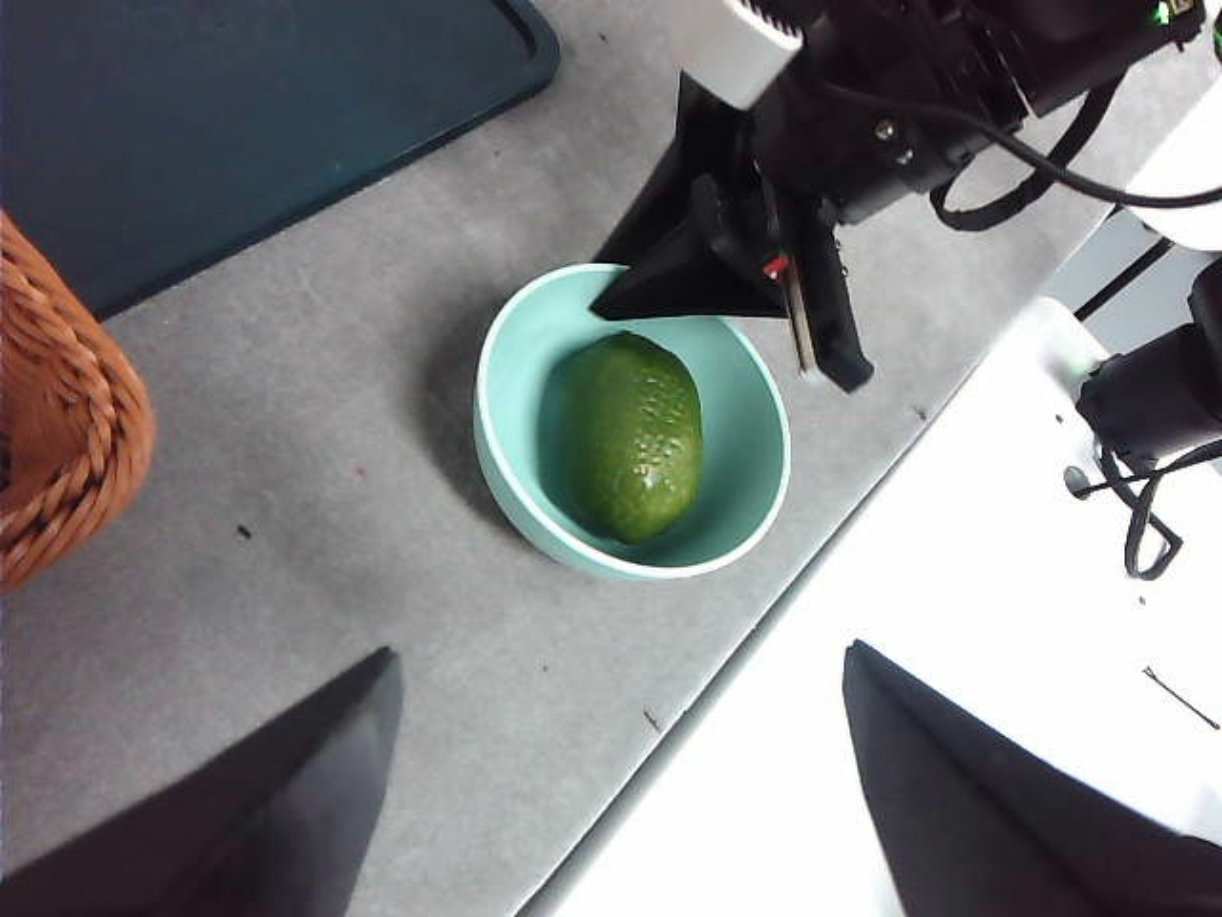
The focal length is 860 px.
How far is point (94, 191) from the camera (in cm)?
30.3
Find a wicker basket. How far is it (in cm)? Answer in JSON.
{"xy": [58, 423], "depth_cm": 23.4}
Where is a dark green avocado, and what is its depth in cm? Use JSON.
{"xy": [631, 436], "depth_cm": 31.2}
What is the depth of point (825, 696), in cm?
36.2
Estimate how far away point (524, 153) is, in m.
0.393
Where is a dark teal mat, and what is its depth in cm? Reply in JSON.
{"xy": [251, 98], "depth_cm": 34.2}
